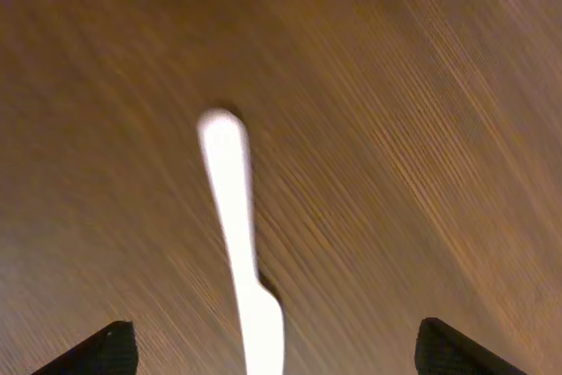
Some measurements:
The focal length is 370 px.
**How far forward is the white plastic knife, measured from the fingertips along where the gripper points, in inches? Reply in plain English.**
5.4 in forward.

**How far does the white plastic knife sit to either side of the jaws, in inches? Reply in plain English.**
It comes to 1.2 in to the left.

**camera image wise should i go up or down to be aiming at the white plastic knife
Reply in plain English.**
Go up to aim at the white plastic knife.

